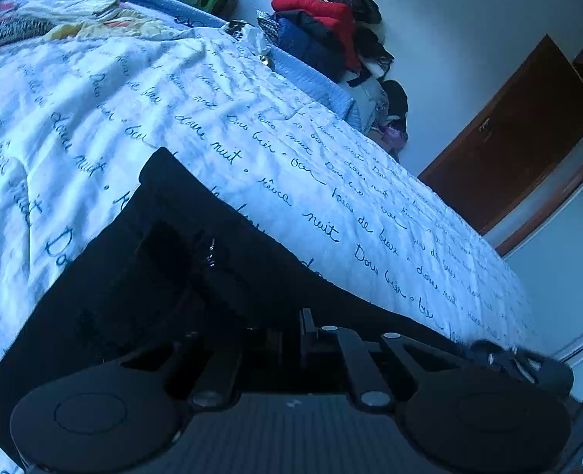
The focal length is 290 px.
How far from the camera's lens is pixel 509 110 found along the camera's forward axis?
5.456 feet

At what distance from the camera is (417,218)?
470 millimetres

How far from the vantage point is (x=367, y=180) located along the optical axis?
0.452 metres

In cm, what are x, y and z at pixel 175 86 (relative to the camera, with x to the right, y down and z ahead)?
(-15.5, -20.3, 32.4)

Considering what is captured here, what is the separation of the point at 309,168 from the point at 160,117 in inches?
7.50

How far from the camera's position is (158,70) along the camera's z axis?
13.00 inches

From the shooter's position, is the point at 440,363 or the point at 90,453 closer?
the point at 90,453

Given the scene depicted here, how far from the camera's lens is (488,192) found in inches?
82.15

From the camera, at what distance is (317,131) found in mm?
474

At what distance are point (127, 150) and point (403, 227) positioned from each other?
0.368 meters

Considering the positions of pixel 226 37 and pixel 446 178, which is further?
pixel 446 178

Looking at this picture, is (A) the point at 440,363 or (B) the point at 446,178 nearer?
(A) the point at 440,363

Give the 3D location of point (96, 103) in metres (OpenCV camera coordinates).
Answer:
(-0.207, -0.146, 0.229)

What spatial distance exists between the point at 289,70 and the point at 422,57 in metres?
1.681

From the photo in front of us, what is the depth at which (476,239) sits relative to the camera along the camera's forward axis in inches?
24.24

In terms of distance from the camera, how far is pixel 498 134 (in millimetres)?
1813

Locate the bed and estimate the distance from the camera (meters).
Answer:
[181, 105], 0.302 meters

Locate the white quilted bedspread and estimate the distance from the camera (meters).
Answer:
(257, 116), 0.387 meters

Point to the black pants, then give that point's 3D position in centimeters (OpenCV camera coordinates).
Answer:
(142,266), at (-8.9, 1.7, 15.4)

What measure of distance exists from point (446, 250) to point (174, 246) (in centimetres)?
45.3
